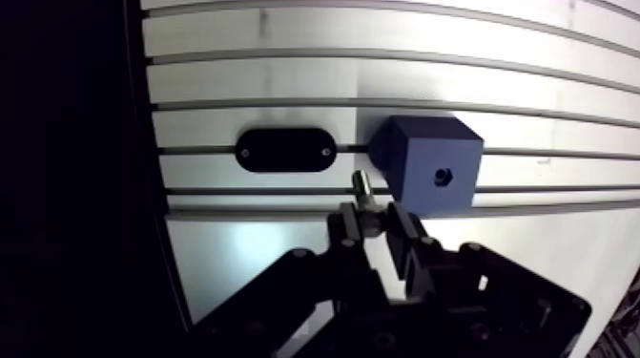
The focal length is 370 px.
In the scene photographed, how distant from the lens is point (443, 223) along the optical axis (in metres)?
0.419

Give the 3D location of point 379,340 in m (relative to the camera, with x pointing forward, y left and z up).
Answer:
(0.081, -0.014, -0.038)

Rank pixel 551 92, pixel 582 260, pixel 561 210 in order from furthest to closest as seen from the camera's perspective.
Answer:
pixel 582 260 > pixel 561 210 > pixel 551 92

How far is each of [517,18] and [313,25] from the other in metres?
0.222

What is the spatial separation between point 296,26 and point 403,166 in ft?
0.540

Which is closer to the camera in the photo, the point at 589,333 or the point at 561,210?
the point at 561,210

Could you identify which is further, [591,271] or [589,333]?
[589,333]

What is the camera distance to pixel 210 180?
1.283 feet

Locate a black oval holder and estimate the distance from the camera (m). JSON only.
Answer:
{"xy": [285, 150], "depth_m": 0.363}

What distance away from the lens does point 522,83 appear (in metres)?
0.354

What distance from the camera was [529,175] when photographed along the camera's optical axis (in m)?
0.404

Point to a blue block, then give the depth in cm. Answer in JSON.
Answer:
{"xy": [434, 163], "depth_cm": 31.6}

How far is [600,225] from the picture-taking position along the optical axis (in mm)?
434

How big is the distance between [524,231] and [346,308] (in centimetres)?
42.5

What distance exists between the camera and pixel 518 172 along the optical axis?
15.81 inches

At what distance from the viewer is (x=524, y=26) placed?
33.1 cm

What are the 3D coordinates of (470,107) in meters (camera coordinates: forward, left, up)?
(0.373, -0.166, 0.078)

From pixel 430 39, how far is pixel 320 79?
11.8 cm

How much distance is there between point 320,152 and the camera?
36.9 centimetres
